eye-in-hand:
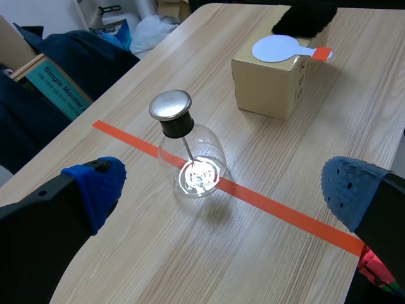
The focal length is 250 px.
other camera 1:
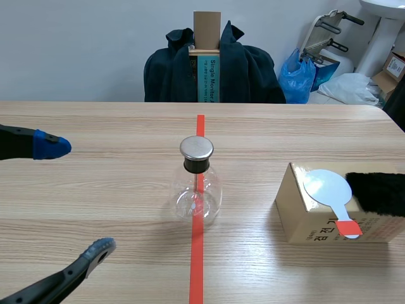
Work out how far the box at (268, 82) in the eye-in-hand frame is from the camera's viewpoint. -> About 14.9 inches
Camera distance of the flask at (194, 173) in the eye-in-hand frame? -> About 13.3 inches
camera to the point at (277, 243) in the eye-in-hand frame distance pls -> About 12.3 inches
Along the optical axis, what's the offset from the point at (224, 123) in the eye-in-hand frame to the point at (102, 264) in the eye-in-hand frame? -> About -4.0 inches
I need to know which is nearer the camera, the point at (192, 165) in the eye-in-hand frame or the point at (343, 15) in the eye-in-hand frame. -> The point at (192, 165) in the eye-in-hand frame
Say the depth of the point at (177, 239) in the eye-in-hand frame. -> About 13.6 inches
